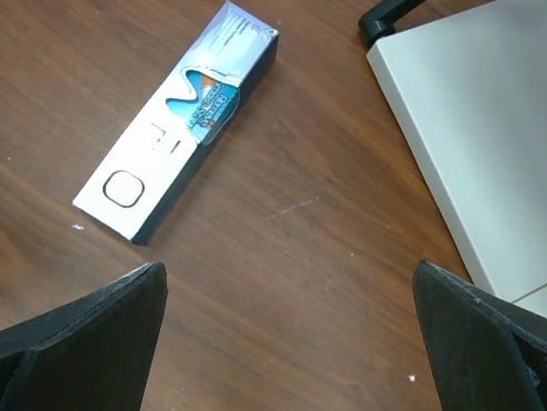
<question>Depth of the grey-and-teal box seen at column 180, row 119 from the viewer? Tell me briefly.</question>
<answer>Around 30.8 cm.</answer>
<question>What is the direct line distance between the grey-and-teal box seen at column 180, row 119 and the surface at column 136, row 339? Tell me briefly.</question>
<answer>I'd say 21.1 cm.</answer>
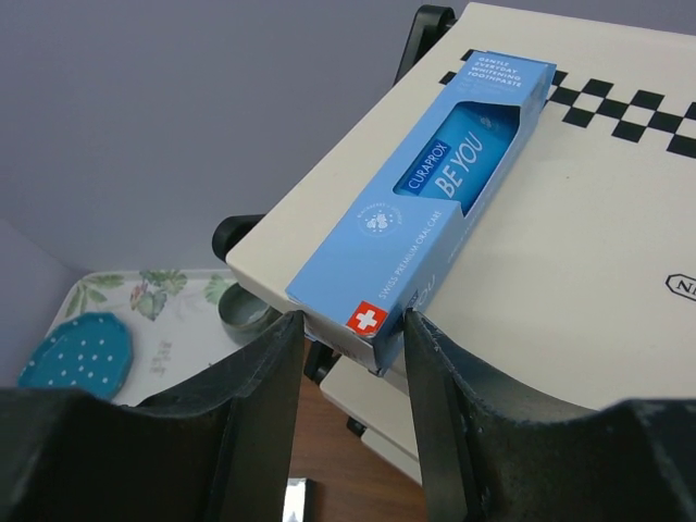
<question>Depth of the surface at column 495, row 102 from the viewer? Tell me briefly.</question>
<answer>Around 18.9 cm.</answer>
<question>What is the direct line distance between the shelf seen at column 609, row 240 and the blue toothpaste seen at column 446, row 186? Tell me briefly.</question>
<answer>I'd say 7.1 cm.</answer>
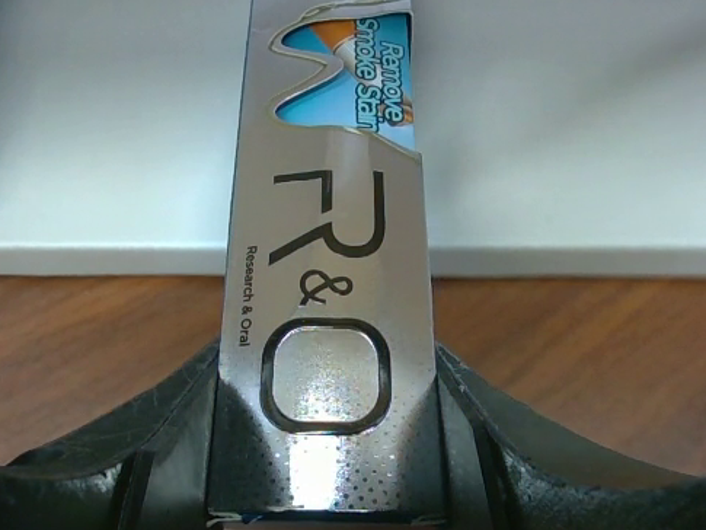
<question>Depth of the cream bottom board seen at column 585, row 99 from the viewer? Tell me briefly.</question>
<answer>Around 19.8 cm.</answer>
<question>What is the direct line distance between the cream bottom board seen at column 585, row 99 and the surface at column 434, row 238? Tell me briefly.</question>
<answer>I'd say 7.4 cm.</answer>
